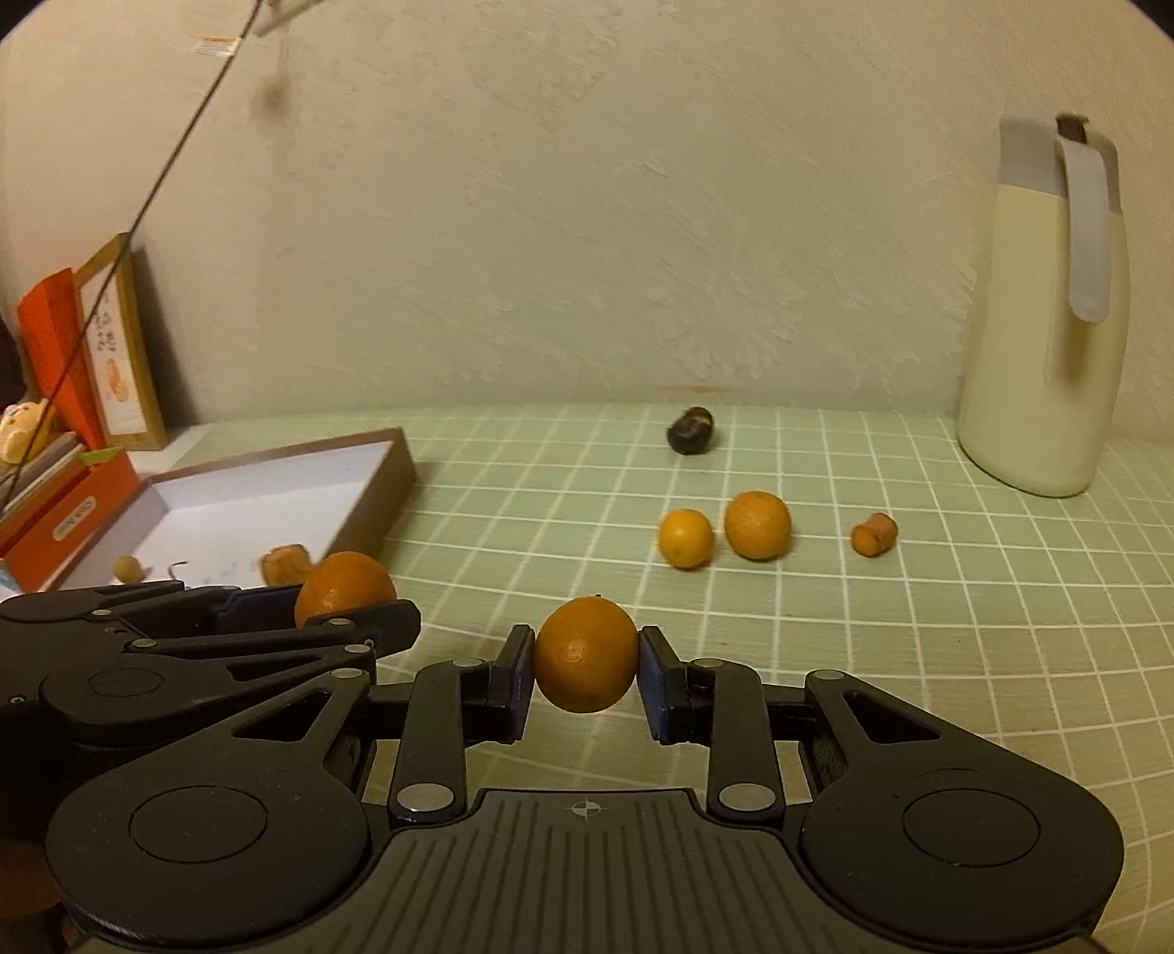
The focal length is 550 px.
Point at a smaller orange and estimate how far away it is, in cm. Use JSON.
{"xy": [687, 534], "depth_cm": 29.7}
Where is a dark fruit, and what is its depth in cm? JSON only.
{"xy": [690, 432], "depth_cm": 40.2}
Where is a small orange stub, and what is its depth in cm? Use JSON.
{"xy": [874, 538], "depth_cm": 28.5}
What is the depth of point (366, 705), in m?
0.084
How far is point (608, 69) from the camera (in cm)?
34.5
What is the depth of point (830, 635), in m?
0.254
